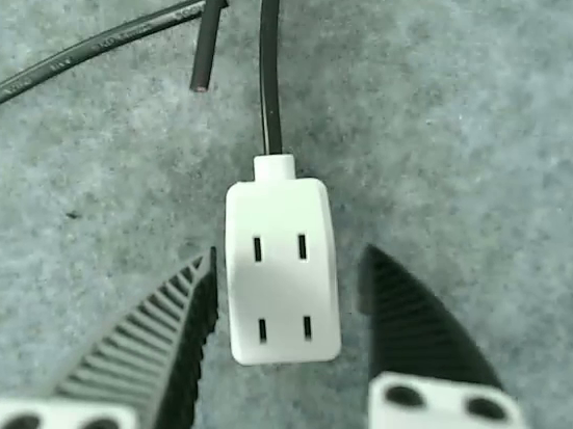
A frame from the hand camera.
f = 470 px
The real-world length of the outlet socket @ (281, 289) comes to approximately 0.057 metres.
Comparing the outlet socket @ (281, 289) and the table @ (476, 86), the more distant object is the table.
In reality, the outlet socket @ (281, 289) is 0.030 metres wide.
